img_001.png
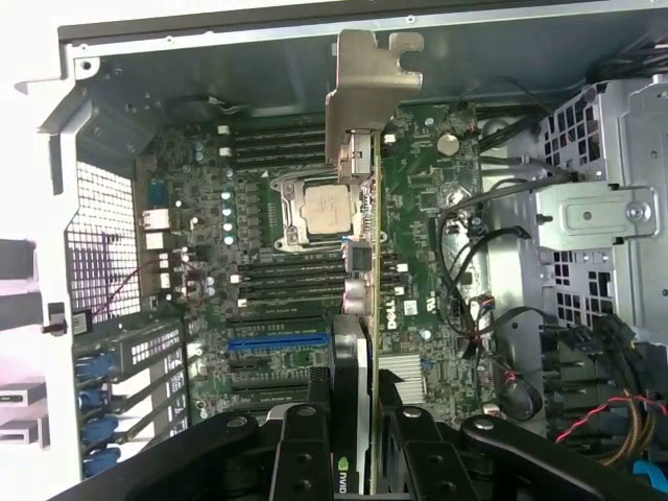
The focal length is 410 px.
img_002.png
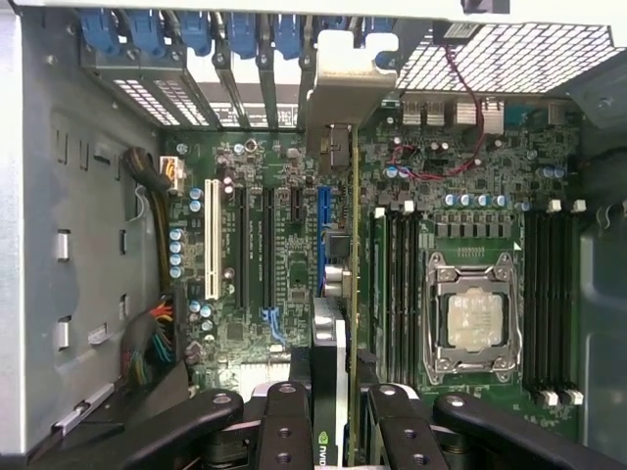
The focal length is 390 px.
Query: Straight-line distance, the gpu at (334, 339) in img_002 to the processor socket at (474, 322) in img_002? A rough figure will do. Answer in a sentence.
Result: The 3D distance between the gpu at (334, 339) in img_002 and the processor socket at (474, 322) in img_002 comes to 0.21 meters.
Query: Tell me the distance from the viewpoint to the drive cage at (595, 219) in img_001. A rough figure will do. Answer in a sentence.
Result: The distance from the camera to the drive cage at (595, 219) in img_001 comes out to 0.29 meters.
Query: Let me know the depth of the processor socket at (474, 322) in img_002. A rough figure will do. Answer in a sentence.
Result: The processor socket at (474, 322) in img_002 lies at roughly 0.29 meters from the camera.
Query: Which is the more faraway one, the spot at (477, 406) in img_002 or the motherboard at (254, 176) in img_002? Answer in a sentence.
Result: As for the spot at (477, 406) in img_002 and the motherboard at (254, 176) in img_002, the farther away is the motherboard at (254, 176) in img_002.
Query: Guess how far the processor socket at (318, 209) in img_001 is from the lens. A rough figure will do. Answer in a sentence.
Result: Relative to the camera, the processor socket at (318, 209) in img_001 sits at a depth of 0.37 meters.
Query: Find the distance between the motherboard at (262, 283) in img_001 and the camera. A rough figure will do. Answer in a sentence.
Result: From the lens, the motherboard at (262, 283) in img_001 is about 0.38 meters away.
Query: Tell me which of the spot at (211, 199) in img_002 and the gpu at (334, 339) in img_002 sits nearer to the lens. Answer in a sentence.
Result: Between the spot at (211, 199) in img_002 and the gpu at (334, 339) in img_002, the lens is nearest to the gpu at (334, 339) in img_002.
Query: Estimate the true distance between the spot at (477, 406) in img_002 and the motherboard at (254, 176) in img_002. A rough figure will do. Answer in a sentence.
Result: The actual distance between the spot at (477, 406) in img_002 and the motherboard at (254, 176) in img_002 is close to 0.23 meters.
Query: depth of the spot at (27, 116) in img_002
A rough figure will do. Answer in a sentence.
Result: The picture puts the spot at (27, 116) in img_002 at a depth of 0.14 meters.
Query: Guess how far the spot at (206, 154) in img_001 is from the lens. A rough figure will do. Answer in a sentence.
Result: Measured from the camera, the spot at (206, 154) in img_001 is 0.38 meters away.
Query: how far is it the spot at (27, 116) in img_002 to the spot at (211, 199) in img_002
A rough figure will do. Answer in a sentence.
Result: In the real scene, the spot at (27, 116) in img_002 and the spot at (211, 199) in img_002 are separated by 0.14 meters, point to point.
